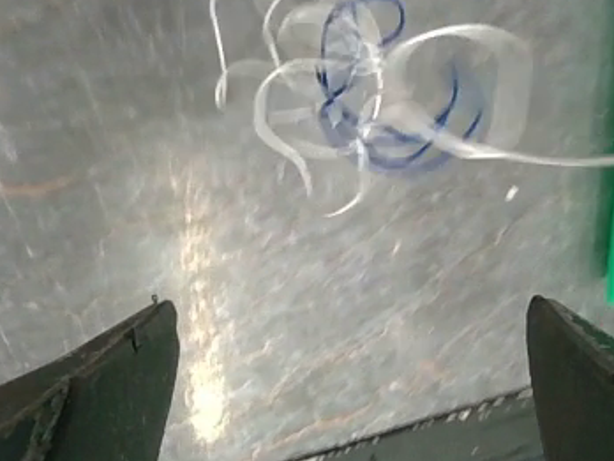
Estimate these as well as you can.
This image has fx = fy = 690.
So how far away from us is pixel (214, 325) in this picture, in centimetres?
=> I'd estimate 38.9 cm.
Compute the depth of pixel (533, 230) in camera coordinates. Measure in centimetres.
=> 48.5 cm or so.
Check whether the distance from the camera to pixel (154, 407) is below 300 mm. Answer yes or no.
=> yes
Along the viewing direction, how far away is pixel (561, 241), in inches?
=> Approximately 19.7 in.
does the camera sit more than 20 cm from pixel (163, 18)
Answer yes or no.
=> yes
